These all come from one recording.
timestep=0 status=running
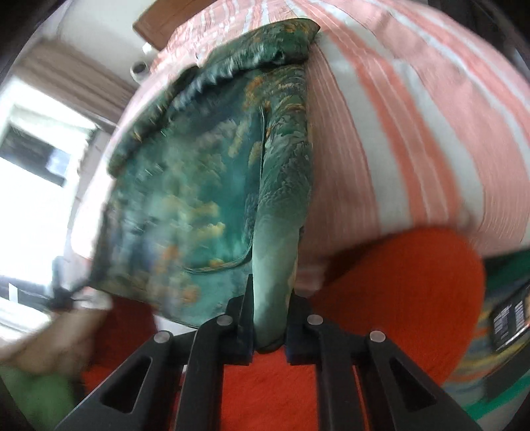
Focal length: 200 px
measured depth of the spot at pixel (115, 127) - 166.2 centimetres
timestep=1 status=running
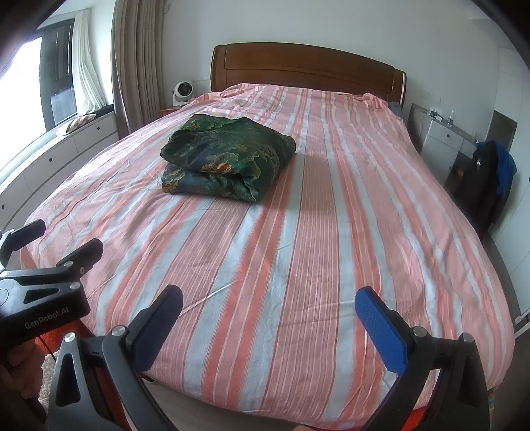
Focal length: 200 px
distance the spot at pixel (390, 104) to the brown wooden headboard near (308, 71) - 78.0 centimetres
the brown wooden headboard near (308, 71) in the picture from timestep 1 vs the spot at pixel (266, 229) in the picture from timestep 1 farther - the brown wooden headboard near (308, 71) in the picture from timestep 1
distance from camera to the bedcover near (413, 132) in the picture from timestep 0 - 13.1 centimetres
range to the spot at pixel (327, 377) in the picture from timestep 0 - 4.6 centimetres
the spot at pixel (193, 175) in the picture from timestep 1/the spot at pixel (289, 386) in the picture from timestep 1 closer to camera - the spot at pixel (289, 386) in the picture from timestep 1
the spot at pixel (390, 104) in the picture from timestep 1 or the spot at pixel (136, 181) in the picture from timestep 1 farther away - the spot at pixel (390, 104) in the picture from timestep 1
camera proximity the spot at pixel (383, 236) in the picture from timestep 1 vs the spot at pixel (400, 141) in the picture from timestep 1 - the spot at pixel (383, 236) in the picture from timestep 1
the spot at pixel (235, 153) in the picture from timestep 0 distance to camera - 17.1 centimetres
